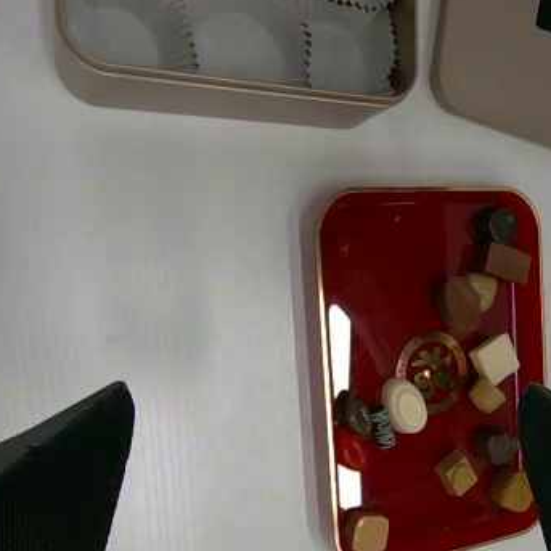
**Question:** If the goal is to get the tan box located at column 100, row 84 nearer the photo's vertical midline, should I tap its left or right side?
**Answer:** Left.

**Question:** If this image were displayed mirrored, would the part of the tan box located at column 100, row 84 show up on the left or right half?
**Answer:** Right.

